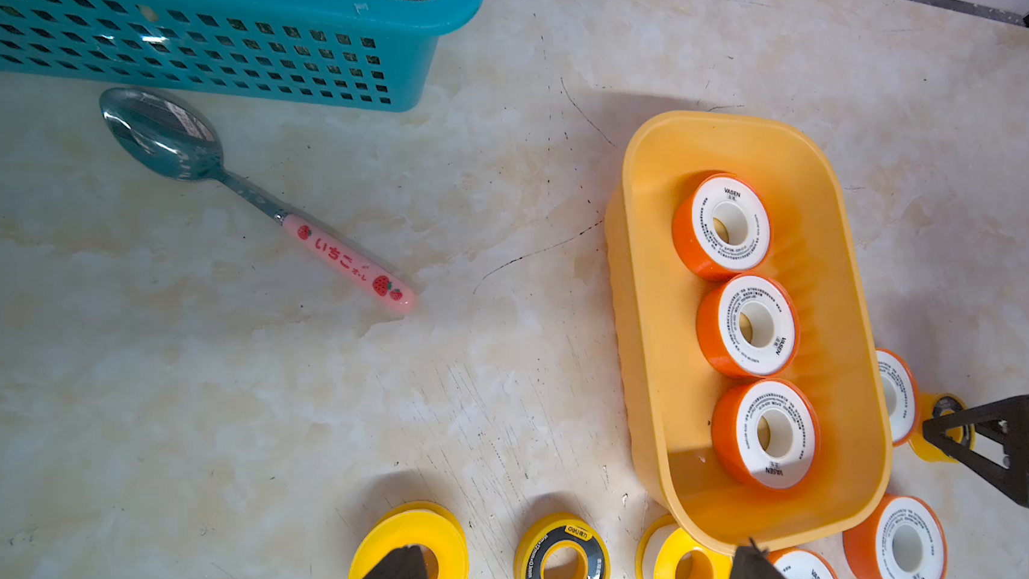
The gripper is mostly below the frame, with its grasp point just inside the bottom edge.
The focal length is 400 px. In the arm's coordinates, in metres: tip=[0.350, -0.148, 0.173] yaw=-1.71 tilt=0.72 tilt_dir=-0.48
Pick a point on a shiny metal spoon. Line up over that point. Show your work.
Shiny metal spoon: pixel (161, 132)
Where the gripper would land: (495, 491)
Gap right in the picture ≈ -0.180 m
Gap up in the picture ≈ 0.177 m
Picture right, in the arm's axes = (cos(yaw), sin(yaw)) = (cos(-1.71), sin(-1.71)) = (-0.139, -0.990)
Picture up, in the arm's axes = (-sin(yaw), cos(yaw)) = (0.990, -0.139)
Move = gap right × picture right + gap up × picture up = -0.180 × (-0.139, -0.990) + 0.177 × (0.990, -0.139) = (0.200, 0.154) m
New position = tip + move = (0.350, -0.148) + (0.200, 0.154) = (0.550, 0.006) m
Distance to move = √(0.200² + 0.154²) = 0.252 m
Lined up to begin with (within 0.02 m)? 0.252 ≥ 0.02, so no
